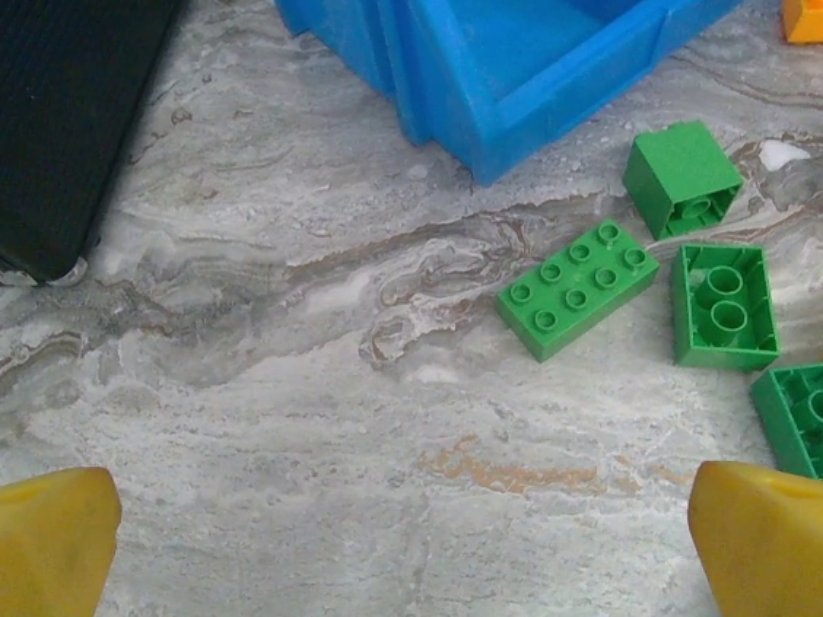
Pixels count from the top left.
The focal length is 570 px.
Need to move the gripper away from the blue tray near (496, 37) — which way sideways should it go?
left
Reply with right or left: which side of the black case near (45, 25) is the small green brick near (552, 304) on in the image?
right
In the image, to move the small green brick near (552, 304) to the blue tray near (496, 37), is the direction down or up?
up
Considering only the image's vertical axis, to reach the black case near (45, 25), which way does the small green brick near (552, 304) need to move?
up
